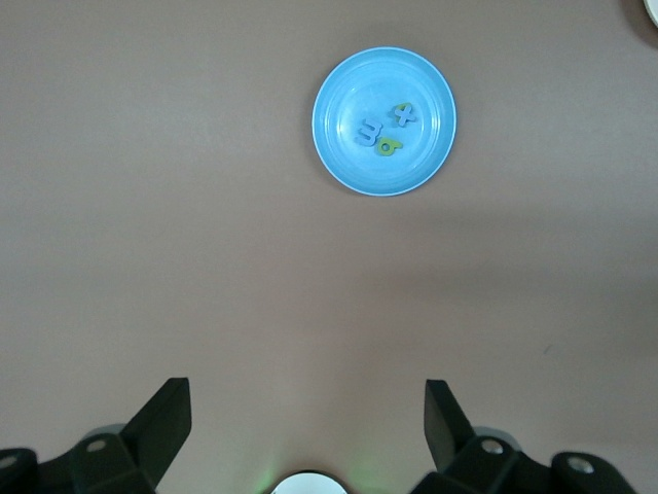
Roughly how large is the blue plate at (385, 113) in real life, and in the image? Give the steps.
Actual size ≈ 19.8 cm
Edge pixels: (384, 47), (384, 195)
Apparent size = 195 - 47 = 148 px
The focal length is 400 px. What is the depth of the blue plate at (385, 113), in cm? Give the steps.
Distance from the camera = focal length × actual size / apparent size = 400 × 19.8 / 148 = 53.5 cm
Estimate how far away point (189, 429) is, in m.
0.15
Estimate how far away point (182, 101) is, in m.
0.58
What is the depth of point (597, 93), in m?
0.56
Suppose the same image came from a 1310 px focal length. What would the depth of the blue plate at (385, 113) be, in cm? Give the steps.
Distance from the camera = focal length × actual size / apparent size = 1310 × 19.8 / 148 = 175.3 cm
